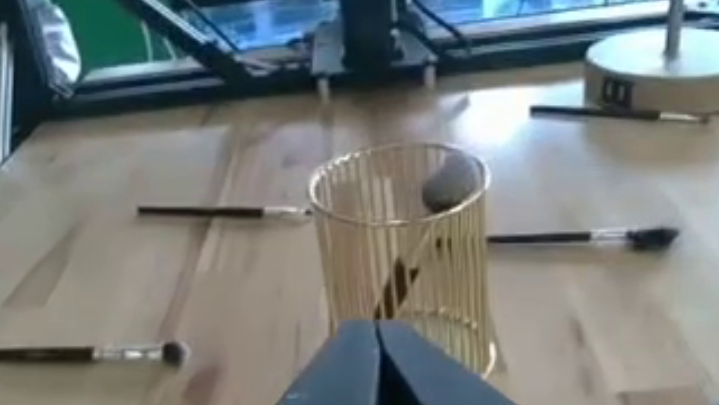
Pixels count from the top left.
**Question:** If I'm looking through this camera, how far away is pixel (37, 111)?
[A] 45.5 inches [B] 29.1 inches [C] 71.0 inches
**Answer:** B

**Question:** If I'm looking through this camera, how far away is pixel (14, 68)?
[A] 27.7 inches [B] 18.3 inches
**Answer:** A

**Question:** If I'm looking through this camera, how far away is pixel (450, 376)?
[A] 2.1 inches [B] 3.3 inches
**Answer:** B

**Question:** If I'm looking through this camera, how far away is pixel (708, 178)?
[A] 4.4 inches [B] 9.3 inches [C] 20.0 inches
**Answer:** C

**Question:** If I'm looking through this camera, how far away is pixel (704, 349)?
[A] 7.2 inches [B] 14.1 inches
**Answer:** B

